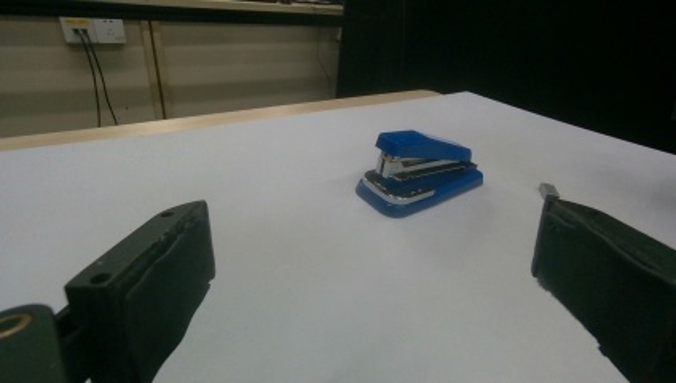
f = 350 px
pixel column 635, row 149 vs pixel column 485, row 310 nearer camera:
Pixel column 485, row 310
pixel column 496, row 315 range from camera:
20.8 cm
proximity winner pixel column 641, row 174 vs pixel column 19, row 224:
Pixel column 19, row 224
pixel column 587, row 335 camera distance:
20.2 cm
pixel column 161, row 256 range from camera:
6.8 cm
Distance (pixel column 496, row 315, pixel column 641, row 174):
36.6 cm
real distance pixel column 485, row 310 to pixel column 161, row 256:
19.8 cm
